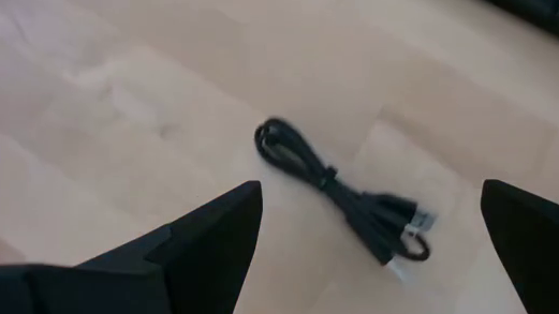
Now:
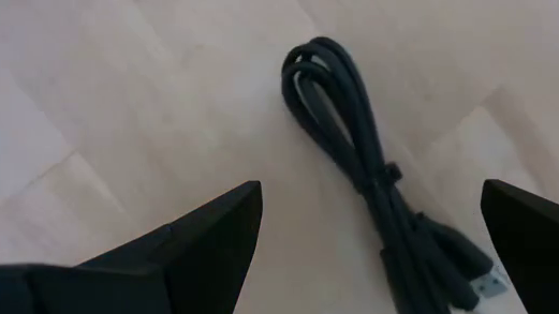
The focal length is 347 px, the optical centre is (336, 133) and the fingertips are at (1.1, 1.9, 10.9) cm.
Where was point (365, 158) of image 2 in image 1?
[315, 170]
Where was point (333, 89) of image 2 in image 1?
[283, 140]
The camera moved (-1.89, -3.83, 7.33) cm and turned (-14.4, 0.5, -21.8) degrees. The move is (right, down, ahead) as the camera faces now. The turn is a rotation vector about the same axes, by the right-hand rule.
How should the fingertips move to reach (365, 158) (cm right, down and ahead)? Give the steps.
In image 1: (315, 170)
Lens distortion: small
Without the rotation = (315, 170) rotated by (14.4, -0.5, 21.8) degrees = (316, 73)
Parallax in y = 73 - 158 = -85 px
Pixels from centre = 73 - 133 = -60 px
Depth = (focal length × move down - pixels from centre × move ahead) / parallax = (347 × (-3.83) - (-60) × 7.33) / (-85) = (-1329.01 - (-439.8)) / (-85) = -889.21 / (-85) = 10.5 cm
Right of the camera = (x - centre x) × depth / focal length = (365 - 336) × 10.5 / 347 = 0.9 cm
Down from the camera = (y - centre y) × depth / focal length = (158 - 133) × 10.5 / 347 = 0.8 cm
From the fingertips = (right, down, depth) - fingertips = (0.9, 0.8, 10.5) - (1.1, 1.9, 10.9) = (-0.2, -1.1, -0.4) cm
Between the fingers? maybe
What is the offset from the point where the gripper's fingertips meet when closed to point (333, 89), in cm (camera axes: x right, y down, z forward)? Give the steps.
In image 1: (283, 140)
Lens distortion: small
Without the rotation = (283, 140) rotated by (14.4, -0.5, 21.8) degrees = (296, 32)
Parallax in y = 32 - 89 = -57 px
Pixels from centre = 32 - 133 = -101 px
Depth = (focal length × move down - pixels from centre × move ahead) / parallax = (347 × (-3.83) - (-101) × 7.33) / (-57) = (-1329.01 - (-740.33)) / (-57) = -588.68 / (-57) = 10.3 cm
Right of the camera = (x - centre x) × depth / focal length = (333 - 336) × 10.3 / 347 = -0.1 cm
Down from the camera = (y - centre y) × depth / focal length = (89 - 133) × 10.3 / 347 = -1.3 cm
From the fingertips = (right, down, depth) - fingertips = (-0.1, -1.3, 10.3) - (1.1, 1.9, 10.9) = (-1.2, -3.2, -0.6) cm
Between the fingers? no
